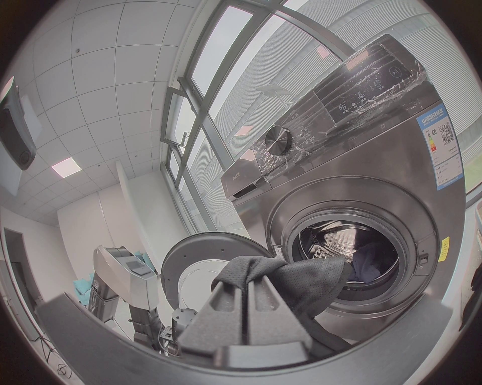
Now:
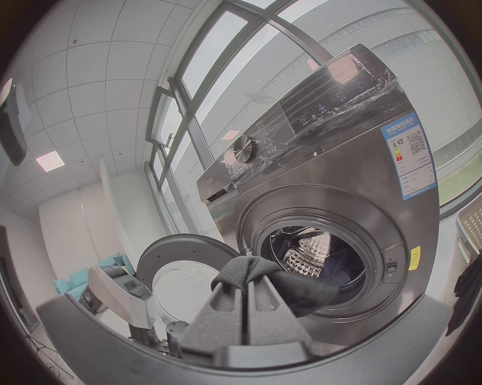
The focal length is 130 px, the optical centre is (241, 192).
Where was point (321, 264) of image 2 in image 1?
[347, 259]
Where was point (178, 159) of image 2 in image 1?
[193, 157]
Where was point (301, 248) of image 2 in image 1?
[326, 243]
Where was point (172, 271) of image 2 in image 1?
[198, 270]
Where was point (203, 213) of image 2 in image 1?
[221, 209]
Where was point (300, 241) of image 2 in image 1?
[326, 236]
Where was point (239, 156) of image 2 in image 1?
[272, 149]
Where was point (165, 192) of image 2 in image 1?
[182, 190]
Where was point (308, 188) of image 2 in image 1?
[348, 179]
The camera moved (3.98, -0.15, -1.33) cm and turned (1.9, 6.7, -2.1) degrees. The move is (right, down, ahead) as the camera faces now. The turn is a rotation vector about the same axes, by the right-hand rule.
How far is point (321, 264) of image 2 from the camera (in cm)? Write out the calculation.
Same point in image 1: (347, 259)
Lens distortion: too large to triangulate
Depth by eye ≈ 49.0 cm
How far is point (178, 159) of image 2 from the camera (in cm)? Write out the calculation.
Same point in image 1: (193, 157)
Lens distortion: too large to triangulate
Depth by eye ≈ 226.8 cm
